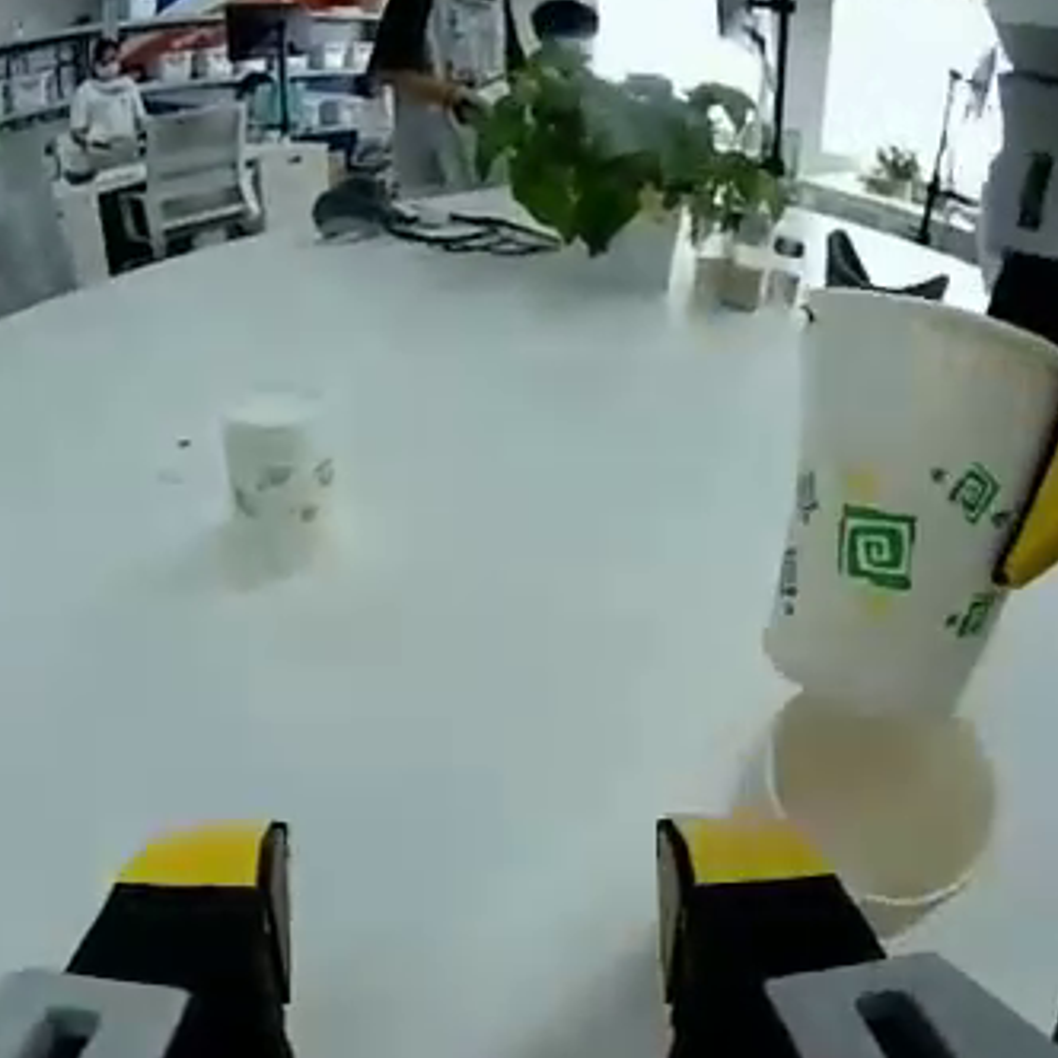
**Question:** Tell me how far into the scene the white paper cup located at [278, 457] sits, measured from the camera.
A: 5.9 inches
B: 12.9 inches
**Answer:** B: 12.9 inches

**Question:** Tell me how far into the scene the potted plant located at [613, 160] sits, measured from the camera.
A: 6.5 inches
B: 16.5 inches
C: 26.3 inches
D: 10.3 inches
**Answer:** C: 26.3 inches

**Question:** Quick check: width of the white paper cup located at [278, 457]?
A: 2.1 inches
B: 1.4 inches
C: 1.0 inches
**Answer:** A: 2.1 inches

**Question:** Compute the norm of the vector from the white paper cup located at [278, 457] to the potted plant located at [613, 160].
A: 42.3 inches
B: 155.0 inches
C: 22.1 inches
D: 80.9 inches
**Answer:** C: 22.1 inches

